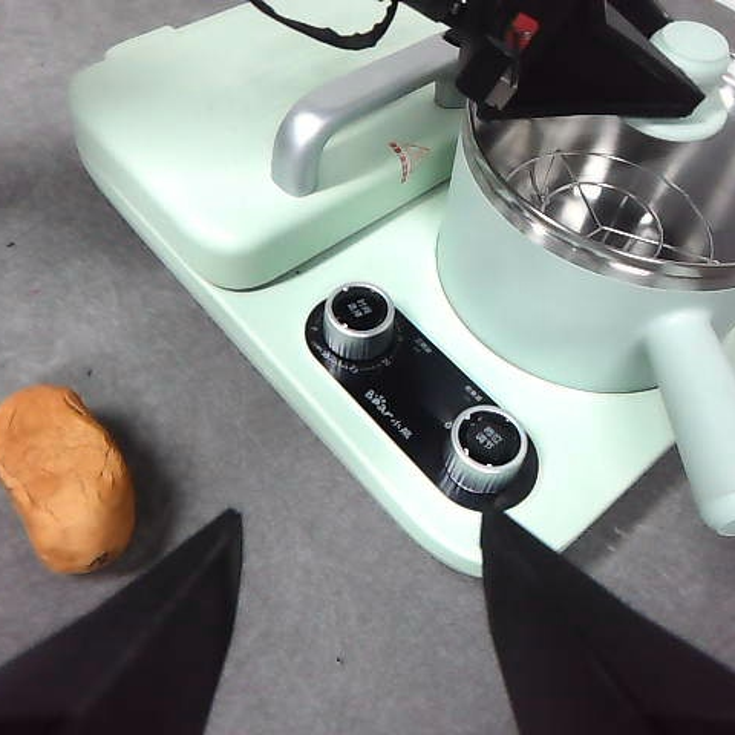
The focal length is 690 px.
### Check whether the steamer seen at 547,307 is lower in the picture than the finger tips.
No.

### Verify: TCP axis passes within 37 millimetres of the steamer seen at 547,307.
No

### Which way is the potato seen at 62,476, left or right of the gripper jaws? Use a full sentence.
Measured against the claw, the potato seen at 62,476 lies left.

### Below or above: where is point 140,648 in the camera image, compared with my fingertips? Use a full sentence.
In the camera image, point 140,648 is below the fingertips.

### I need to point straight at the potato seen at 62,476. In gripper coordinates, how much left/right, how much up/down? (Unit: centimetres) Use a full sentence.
To line the gripper up with the potato seen at 62,476 in its own frame, it should move 13.0 centimetres left and 8.2 centimetres down.

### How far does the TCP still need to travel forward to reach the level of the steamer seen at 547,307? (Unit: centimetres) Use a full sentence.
The steamer seen at 547,307 lies ahead of the gripper tips, along the gripper axis, by 18.0 centimetres.

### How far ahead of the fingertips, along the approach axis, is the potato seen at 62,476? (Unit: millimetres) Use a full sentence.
The approach depth from the fingertips to the potato seen at 62,476 is about 159 millimetres.

